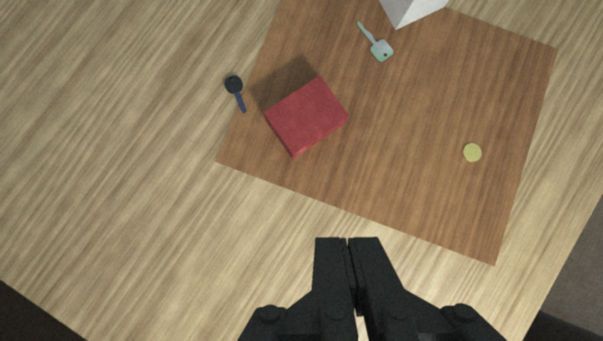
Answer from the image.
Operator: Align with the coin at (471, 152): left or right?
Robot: Right
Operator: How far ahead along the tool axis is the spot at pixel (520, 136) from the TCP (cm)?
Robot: Approximately 27.9 centimetres
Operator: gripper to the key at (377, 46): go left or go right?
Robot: Right
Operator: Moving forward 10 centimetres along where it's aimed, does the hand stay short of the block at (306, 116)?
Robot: Yes
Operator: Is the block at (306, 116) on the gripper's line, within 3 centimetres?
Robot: Yes
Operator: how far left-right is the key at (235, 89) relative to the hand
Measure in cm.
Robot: Left by 8.8 centimetres
